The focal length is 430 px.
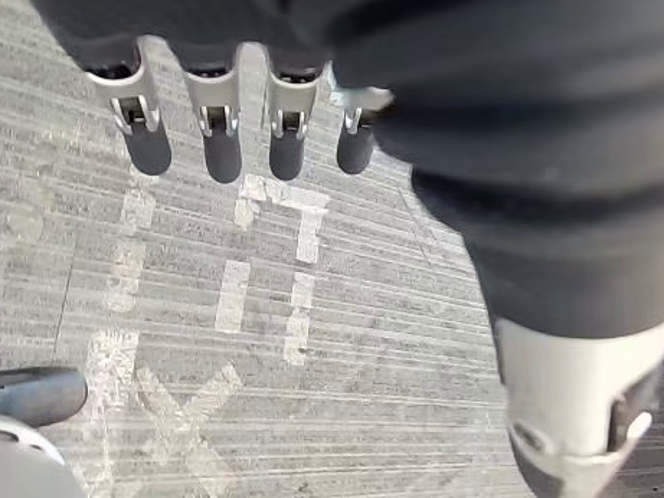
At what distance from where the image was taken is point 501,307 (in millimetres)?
71

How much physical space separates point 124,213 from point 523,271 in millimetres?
624

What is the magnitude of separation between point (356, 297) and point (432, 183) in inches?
27.46

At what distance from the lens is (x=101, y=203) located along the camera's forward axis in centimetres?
58.8

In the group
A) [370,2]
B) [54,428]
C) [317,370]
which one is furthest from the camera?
[317,370]

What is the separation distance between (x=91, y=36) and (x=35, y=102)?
623 millimetres

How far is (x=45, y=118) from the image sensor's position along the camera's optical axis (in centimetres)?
56.5

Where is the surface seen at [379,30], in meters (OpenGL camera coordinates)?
(0.006, 0.026, -0.051)

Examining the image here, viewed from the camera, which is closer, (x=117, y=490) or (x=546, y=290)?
(x=546, y=290)

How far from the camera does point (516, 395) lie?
0.357 feet

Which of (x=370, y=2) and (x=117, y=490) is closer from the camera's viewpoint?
(x=370, y=2)

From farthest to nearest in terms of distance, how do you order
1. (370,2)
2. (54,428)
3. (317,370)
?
(317,370) → (54,428) → (370,2)

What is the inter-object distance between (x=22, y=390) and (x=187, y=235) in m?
0.269

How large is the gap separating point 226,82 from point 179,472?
0.603 meters

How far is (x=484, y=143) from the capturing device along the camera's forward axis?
0.054m

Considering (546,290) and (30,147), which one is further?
(30,147)

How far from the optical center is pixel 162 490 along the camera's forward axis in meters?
0.586

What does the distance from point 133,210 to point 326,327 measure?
34.7 centimetres

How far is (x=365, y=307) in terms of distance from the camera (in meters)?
0.765

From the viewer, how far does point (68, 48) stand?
7.8 centimetres

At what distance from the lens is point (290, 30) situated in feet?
0.220

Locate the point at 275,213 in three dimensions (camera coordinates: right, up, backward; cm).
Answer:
(-9.2, 5.9, -71.1)

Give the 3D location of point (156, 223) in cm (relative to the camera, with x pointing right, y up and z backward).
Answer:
(-25.2, 3.7, -62.0)
